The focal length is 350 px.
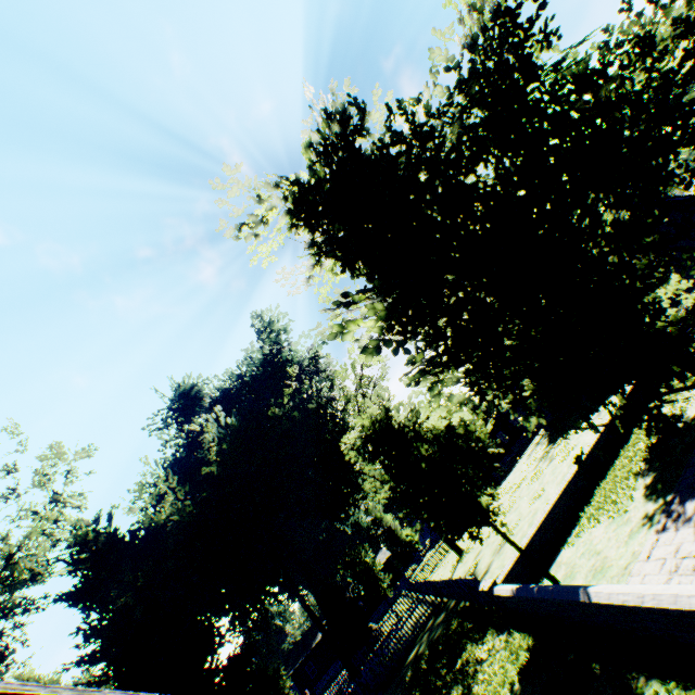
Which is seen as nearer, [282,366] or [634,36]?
[634,36]

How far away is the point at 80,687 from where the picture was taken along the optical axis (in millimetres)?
3215

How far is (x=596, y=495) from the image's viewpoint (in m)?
12.0

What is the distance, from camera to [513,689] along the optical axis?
8047 millimetres

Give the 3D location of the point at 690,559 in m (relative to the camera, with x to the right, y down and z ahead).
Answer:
(6.05, 3.75, 6.13)

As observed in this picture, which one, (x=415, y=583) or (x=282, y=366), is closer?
(x=415, y=583)

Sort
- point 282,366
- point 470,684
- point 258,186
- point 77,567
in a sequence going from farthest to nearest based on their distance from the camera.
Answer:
point 282,366
point 77,567
point 470,684
point 258,186

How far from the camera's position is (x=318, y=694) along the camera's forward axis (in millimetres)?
49344

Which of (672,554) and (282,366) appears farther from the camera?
(282,366)

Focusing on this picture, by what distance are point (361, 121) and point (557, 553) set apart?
13.7m

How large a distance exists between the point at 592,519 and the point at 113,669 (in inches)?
1308

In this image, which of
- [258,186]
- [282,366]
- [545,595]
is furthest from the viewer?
[282,366]

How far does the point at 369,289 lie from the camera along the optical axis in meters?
3.53

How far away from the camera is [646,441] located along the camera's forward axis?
1152 cm

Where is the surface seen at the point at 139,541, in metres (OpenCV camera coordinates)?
(-19.37, 18.06, 32.38)

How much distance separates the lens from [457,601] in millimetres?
18453

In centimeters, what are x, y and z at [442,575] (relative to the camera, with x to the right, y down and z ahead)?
(802, 1920, 2933)

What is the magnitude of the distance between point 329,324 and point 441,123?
3583 millimetres

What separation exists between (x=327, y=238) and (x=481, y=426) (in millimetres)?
8100

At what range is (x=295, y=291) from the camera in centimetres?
600

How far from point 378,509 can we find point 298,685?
28.4m

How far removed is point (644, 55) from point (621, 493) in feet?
38.2

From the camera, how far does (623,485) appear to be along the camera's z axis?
10734mm
